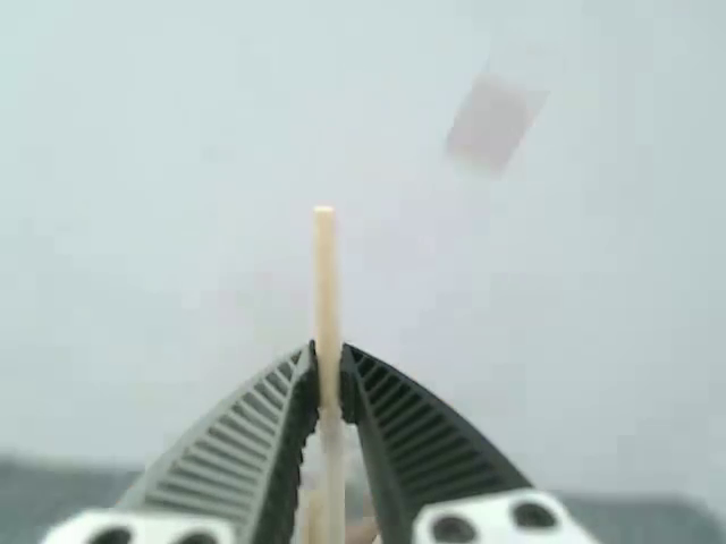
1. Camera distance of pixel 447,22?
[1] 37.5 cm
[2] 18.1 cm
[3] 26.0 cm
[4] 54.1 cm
[1] 37.5 cm
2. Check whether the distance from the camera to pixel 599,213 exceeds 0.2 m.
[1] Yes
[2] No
[1] Yes
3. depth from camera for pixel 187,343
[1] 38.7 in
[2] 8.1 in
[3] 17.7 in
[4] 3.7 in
[3] 17.7 in
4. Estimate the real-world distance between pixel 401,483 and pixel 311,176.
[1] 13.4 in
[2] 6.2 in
[1] 13.4 in
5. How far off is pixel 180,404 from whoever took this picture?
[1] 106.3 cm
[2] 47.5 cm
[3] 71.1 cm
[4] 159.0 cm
[2] 47.5 cm
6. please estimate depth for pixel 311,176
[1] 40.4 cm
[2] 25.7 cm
[1] 40.4 cm
